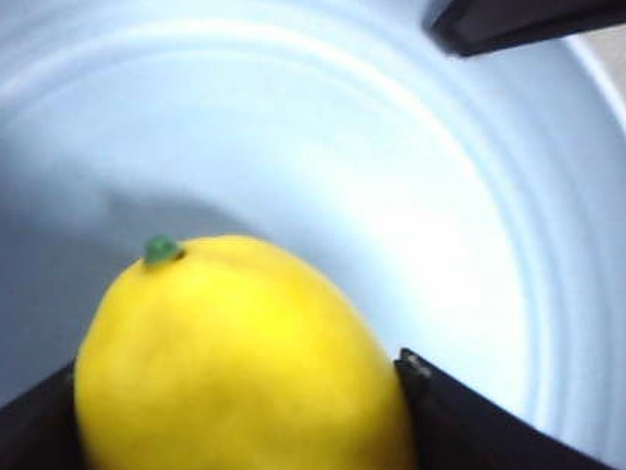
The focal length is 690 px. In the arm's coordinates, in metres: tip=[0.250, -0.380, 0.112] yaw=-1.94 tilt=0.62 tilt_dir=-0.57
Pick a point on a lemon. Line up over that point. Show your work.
Lemon: pixel (243, 417)
Where the gripper would land: (247, 374)
Error right in the image ≈ -0.004 m
Error up in the image ≈ -0.008 m
Image right, in the arm's axes = (cos(yaw), sin(yaw)) = (cos(-1.94), sin(-1.94)) = (-0.361, -0.933)
Image up, in the arm's axes = (-sin(yaw), cos(yaw)) = (0.933, -0.361)
Move = error right × image right + error up × image up = -0.004 × (-0.361, -0.933) + (-0.008) × (0.933, -0.361) = (-0.006, 0.007) m
Goal = tip + move = (0.250, -0.380) + (-0.006, 0.007) = (0.244, -0.373) m
Length of the move = √((-0.006)² + 0.007²) = 0.009 m
Already lined up (within 0.02 m)? 0.009 < 0.02, so yes
